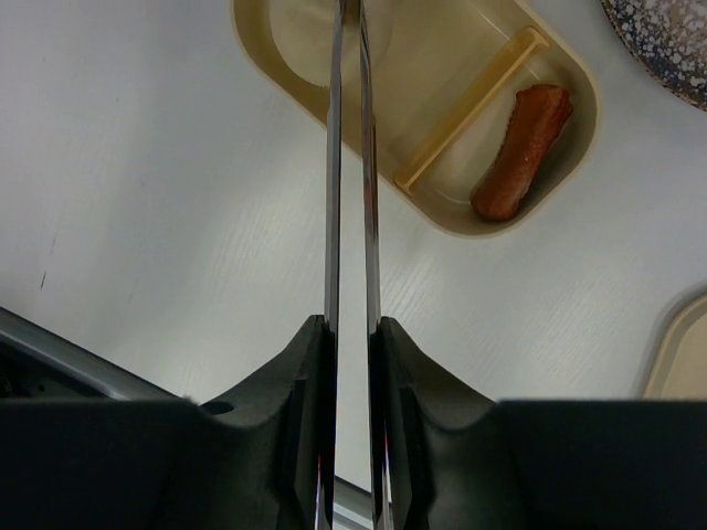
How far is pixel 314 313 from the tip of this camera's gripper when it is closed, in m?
0.158

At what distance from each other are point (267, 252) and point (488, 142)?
0.156 m

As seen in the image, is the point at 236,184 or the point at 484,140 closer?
the point at 484,140

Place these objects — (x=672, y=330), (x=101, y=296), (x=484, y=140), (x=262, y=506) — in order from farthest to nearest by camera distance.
(x=101, y=296) → (x=672, y=330) → (x=484, y=140) → (x=262, y=506)

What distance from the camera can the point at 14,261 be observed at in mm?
326

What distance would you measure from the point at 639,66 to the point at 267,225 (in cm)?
23.1

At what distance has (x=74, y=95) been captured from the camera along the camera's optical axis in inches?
10.87

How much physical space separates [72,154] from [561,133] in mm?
306

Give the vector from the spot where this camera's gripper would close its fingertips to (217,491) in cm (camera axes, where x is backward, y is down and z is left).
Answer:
(10.0, 0.6, 1.4)

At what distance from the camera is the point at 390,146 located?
0.254 meters

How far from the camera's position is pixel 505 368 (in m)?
0.297

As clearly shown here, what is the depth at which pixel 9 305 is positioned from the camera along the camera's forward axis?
34.1 centimetres

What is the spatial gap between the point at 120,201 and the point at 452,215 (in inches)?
8.80

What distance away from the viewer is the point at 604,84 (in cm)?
23.2

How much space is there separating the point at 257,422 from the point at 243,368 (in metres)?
0.283

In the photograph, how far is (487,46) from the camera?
0.758ft

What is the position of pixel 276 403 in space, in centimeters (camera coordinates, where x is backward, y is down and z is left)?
(-7.7, 2.4, 1.4)

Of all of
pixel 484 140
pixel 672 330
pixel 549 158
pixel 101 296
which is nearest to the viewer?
pixel 549 158

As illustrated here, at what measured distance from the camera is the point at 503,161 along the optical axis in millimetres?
232

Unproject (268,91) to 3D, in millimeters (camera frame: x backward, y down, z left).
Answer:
(-258, -107, 53)

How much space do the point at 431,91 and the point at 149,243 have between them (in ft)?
0.705

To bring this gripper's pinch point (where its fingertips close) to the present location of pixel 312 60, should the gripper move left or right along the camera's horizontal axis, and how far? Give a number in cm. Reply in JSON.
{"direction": "left", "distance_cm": 1.9}

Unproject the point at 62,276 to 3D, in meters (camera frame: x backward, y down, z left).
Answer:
(-0.325, 0.005, 0.224)

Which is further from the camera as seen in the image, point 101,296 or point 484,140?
point 101,296

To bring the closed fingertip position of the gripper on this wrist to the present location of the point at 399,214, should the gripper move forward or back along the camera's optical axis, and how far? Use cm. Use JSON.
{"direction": "forward", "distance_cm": 12.3}

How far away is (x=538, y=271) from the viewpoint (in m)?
0.271

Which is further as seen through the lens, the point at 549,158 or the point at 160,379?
the point at 160,379
